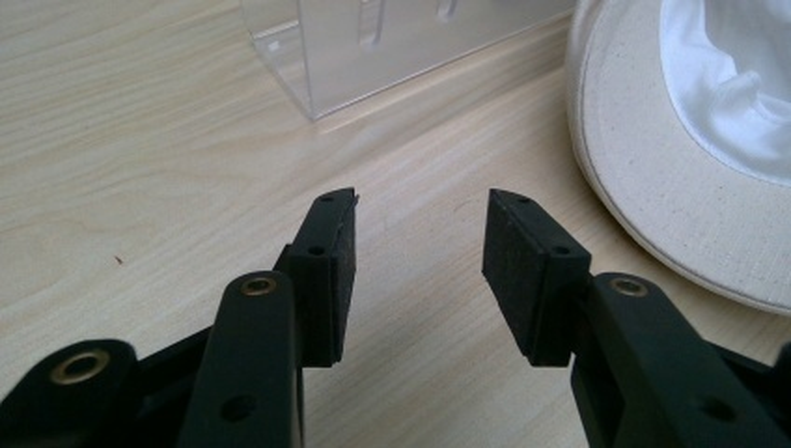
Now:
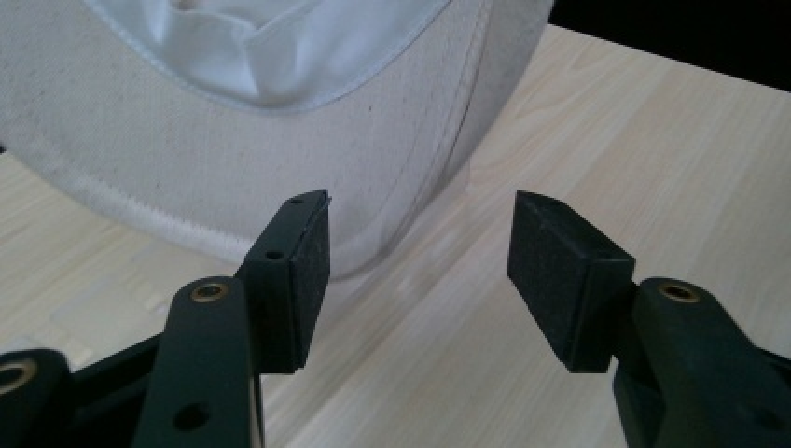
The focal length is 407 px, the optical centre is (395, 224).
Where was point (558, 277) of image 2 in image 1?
on the gripper
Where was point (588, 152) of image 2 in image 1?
out of view
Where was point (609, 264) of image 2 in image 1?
on the gripper
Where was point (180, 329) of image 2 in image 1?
on the gripper
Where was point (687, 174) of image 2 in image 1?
out of view
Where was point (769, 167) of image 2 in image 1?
out of view
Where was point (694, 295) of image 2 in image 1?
on the gripper
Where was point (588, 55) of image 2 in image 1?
out of view
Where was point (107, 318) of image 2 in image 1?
out of view
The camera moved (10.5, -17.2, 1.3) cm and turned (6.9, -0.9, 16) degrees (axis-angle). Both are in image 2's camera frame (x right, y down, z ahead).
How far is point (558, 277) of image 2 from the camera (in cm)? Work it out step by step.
Same point in image 1: it moves with the camera, so can't triangulate
Depth by eye ≈ 8.8 cm
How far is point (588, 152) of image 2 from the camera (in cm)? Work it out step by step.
Same point in image 1: out of view, so can't triangulate
Depth by eye ≈ 29.5 cm
